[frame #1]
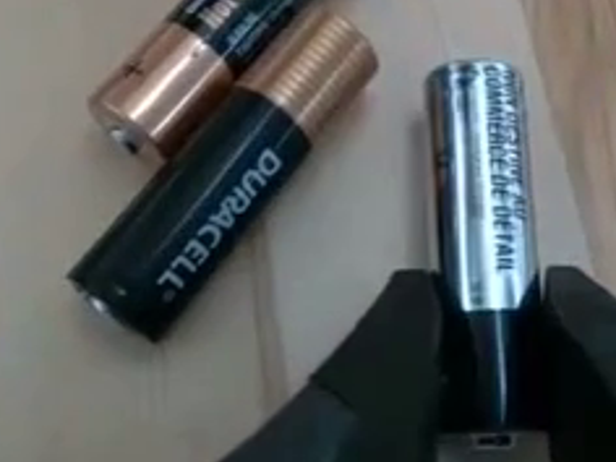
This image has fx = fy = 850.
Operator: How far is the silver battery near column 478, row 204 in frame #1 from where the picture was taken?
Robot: Somewhere near 10.1 cm.
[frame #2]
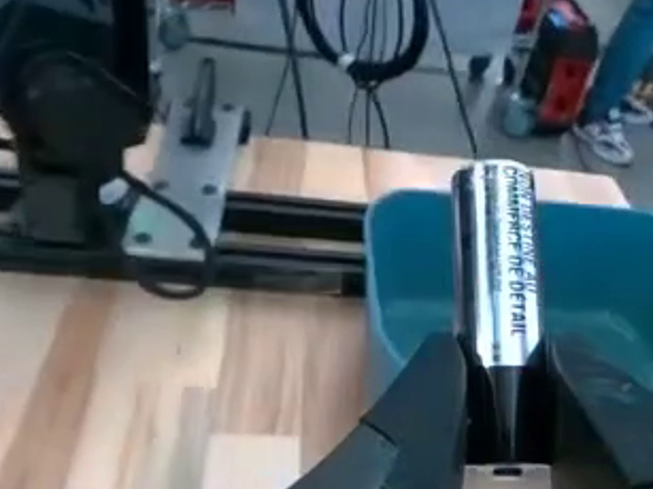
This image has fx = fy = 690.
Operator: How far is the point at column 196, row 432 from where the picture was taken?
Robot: Its depth is about 34.5 cm.
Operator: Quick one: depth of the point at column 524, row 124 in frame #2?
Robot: 233.0 cm, roughly.
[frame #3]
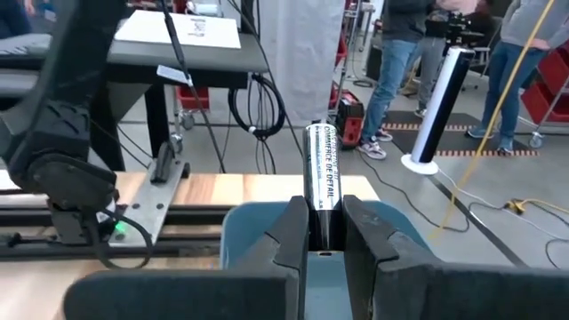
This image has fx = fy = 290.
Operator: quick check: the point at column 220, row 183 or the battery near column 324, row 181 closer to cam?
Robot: It's the battery near column 324, row 181.
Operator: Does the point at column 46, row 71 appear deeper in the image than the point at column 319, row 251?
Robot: Yes.
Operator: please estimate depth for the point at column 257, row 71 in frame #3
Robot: About 62.2 cm from the camera.
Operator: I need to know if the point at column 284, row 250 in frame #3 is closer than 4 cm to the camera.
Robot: No.
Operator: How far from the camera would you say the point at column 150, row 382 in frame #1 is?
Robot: Estimated at 10.7 cm.
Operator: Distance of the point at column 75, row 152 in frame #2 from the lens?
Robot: About 37.0 cm.
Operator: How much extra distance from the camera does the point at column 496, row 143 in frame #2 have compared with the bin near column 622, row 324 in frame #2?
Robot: It's 184.9 cm farther away.
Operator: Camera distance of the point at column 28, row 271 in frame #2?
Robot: The depth is 41.7 cm.
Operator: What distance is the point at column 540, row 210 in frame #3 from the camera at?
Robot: The point at column 540, row 210 in frame #3 sits about 199.3 cm away.
